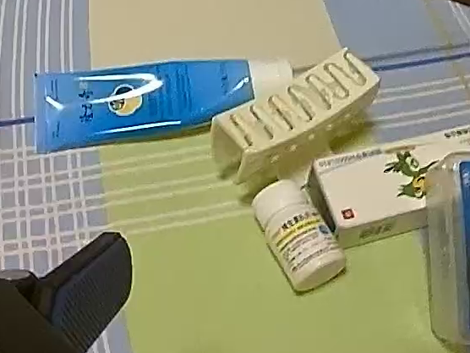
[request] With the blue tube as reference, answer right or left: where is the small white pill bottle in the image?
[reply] right
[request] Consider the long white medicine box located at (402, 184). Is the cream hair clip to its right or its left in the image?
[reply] left
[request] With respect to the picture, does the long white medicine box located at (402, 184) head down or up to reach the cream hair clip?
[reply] up
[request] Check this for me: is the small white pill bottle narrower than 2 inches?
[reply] Yes
